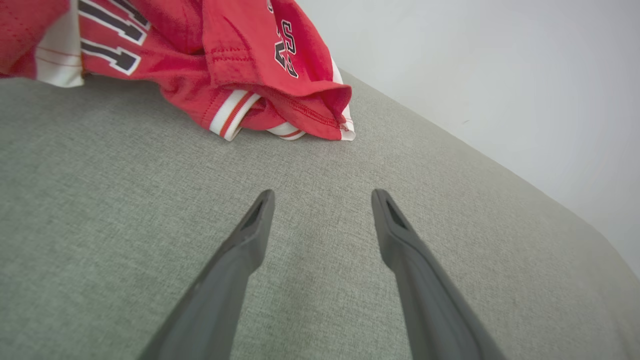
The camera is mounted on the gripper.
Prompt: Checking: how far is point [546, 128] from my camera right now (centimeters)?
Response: 55 centimeters

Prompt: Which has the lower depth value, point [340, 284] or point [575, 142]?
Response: point [340, 284]

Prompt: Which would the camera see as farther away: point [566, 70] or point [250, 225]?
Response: point [566, 70]

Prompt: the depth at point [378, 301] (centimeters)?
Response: 15 centimeters

